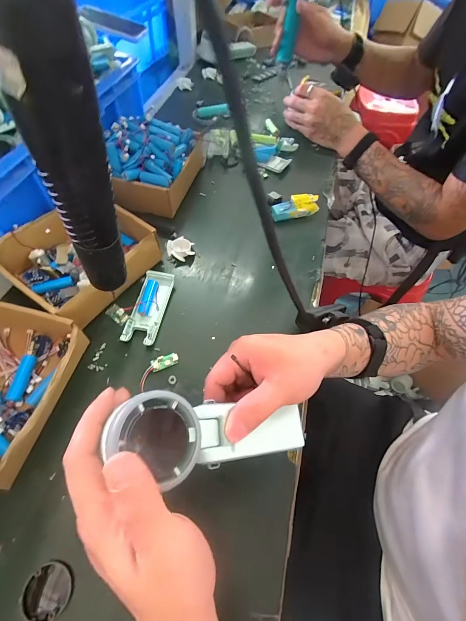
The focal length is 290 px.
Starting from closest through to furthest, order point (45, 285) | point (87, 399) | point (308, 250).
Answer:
1. point (87, 399)
2. point (45, 285)
3. point (308, 250)

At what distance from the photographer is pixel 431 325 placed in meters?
0.36

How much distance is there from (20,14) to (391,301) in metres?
0.92

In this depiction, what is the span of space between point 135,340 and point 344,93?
2.824ft

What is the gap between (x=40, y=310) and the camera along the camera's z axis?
0.32 metres

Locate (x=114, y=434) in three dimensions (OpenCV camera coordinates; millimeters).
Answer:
(-70, 73, 170)

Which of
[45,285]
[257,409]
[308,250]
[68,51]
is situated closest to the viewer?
[68,51]

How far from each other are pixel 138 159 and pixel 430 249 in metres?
0.71

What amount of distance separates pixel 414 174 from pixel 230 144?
1.206ft

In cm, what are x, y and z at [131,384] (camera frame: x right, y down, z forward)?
(-11.7, 8.6, 33.6)

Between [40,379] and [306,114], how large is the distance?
2.231 feet

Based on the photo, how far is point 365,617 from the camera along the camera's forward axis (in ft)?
1.33

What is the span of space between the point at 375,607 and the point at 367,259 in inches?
26.61

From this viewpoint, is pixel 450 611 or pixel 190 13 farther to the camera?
pixel 190 13

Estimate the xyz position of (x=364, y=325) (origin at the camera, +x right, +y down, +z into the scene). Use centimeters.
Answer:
(14.8, 1.7, 32.7)

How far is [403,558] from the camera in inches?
12.05

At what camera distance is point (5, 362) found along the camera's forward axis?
1.105 feet

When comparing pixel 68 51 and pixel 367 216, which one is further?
pixel 367 216

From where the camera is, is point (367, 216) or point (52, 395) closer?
point (52, 395)

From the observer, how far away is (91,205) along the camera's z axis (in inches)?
7.09

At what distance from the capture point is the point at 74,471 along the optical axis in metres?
0.17

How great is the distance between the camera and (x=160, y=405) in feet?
0.61

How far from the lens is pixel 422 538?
290 mm
